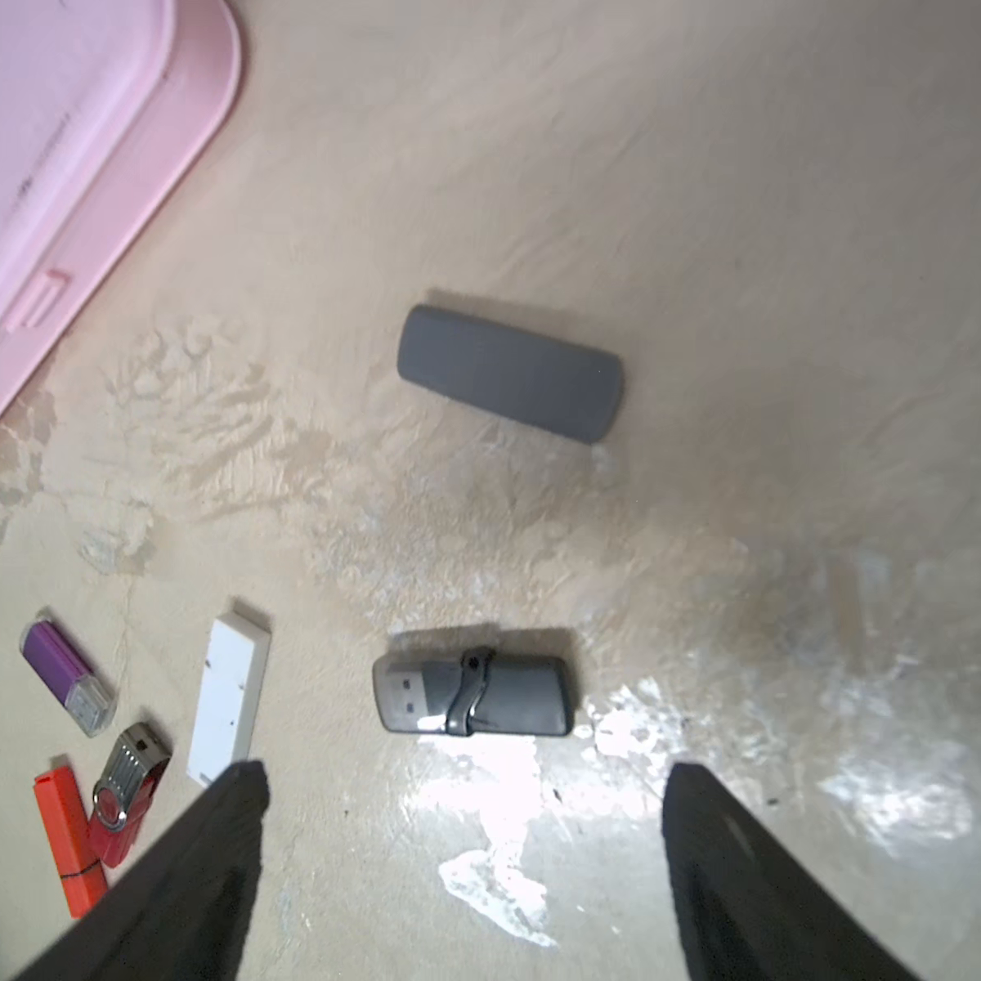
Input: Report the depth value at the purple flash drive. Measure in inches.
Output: ~8.5 inches
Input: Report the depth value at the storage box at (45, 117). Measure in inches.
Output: ~6.0 inches
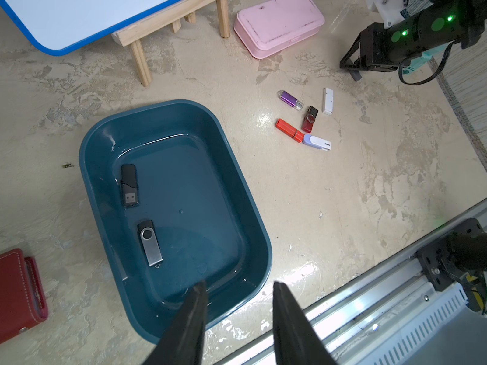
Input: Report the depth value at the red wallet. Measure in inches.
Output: ~8.1 inches
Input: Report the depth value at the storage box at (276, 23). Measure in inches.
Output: ~15.4 inches
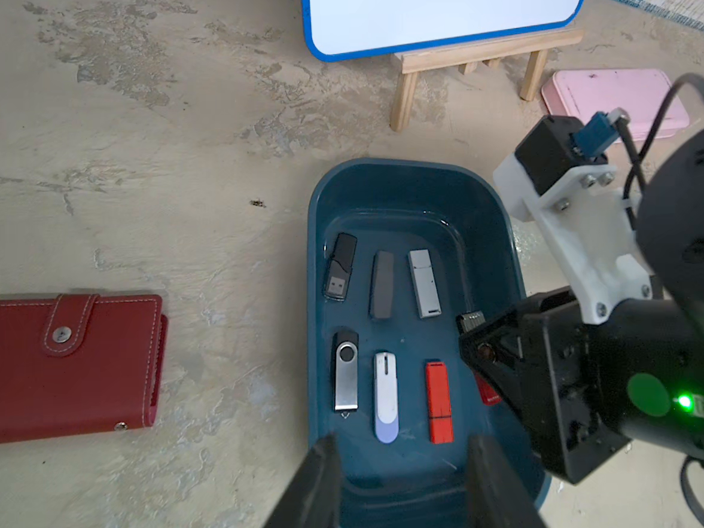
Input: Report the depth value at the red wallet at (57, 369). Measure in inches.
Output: ~9.6 inches
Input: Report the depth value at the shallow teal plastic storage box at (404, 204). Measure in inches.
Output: ~14.3 inches
